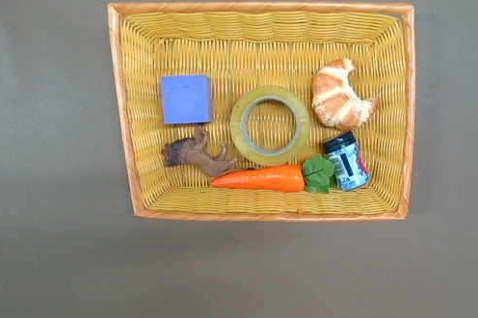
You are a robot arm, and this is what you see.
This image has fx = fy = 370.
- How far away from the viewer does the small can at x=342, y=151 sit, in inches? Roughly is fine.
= 21
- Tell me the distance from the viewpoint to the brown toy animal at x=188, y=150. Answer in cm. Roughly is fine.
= 55
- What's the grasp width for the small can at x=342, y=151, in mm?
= 40
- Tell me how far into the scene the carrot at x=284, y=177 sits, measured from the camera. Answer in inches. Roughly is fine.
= 22
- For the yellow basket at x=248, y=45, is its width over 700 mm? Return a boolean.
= false
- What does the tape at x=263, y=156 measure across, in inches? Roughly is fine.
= 4
